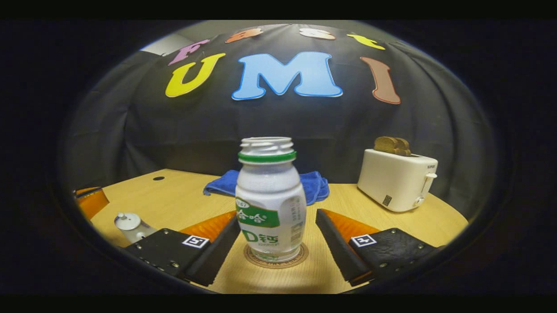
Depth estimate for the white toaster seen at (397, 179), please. 0.233 m
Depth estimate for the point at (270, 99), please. 0.426 m
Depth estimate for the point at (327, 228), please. 0.108 m
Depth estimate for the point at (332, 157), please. 0.444 m
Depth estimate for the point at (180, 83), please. 0.453 m
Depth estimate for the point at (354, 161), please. 0.437 m
